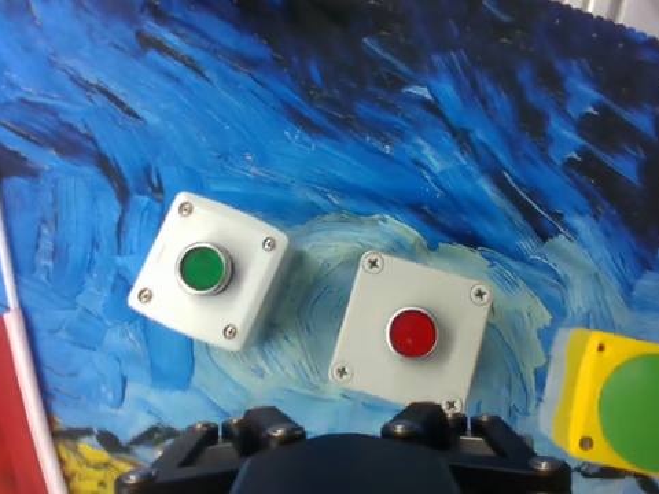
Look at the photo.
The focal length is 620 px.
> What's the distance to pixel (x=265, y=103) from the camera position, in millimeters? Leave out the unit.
431
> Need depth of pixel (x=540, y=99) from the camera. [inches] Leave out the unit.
16.6
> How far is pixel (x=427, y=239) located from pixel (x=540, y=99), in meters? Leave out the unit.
0.124
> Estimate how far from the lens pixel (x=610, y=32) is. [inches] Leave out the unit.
16.6
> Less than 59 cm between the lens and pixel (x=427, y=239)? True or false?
true
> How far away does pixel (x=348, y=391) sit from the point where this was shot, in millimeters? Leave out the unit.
410
